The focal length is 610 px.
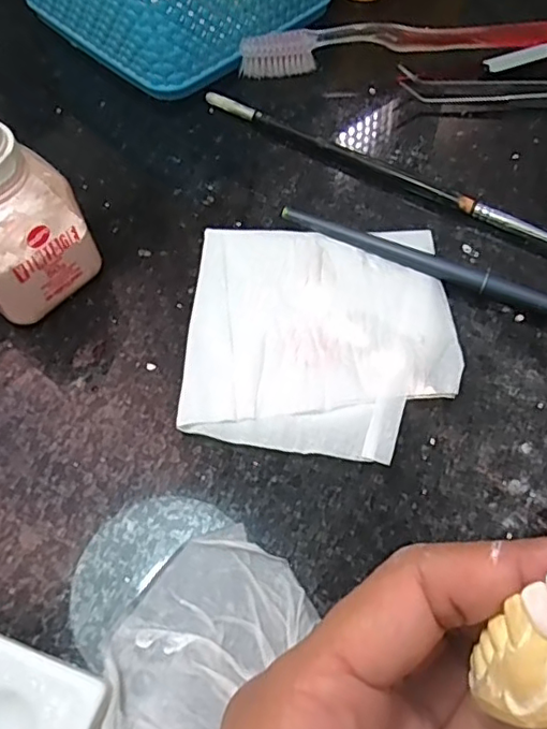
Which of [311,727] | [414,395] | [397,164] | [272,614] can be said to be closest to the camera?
[311,727]

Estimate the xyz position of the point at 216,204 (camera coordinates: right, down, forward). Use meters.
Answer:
(-0.024, -0.069, 0.258)

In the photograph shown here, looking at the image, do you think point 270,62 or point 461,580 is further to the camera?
point 270,62

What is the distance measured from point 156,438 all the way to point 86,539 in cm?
3.6

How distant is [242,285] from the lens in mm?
230

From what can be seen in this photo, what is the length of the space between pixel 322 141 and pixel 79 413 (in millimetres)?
155

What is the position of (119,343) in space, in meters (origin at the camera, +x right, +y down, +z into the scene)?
(-0.056, -0.009, 0.227)

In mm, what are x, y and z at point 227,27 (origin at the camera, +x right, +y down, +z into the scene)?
(-22, -162, 280)

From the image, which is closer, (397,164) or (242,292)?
(242,292)

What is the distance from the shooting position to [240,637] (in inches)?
7.06

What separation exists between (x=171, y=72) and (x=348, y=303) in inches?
5.73

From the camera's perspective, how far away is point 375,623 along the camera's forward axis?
0.427ft

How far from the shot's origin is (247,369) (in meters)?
0.21

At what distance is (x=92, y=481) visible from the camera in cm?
20.3

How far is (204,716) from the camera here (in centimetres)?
17.1

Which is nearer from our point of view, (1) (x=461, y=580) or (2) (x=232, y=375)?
(1) (x=461, y=580)

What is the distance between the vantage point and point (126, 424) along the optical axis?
8.34 inches

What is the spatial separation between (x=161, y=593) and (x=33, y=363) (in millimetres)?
93

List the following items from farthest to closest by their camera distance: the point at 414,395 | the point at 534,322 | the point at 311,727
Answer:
the point at 534,322 → the point at 414,395 → the point at 311,727

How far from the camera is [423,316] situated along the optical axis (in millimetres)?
222

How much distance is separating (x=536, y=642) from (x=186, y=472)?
116mm

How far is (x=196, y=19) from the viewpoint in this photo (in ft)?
0.87

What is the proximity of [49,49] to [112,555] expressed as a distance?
0.26 metres
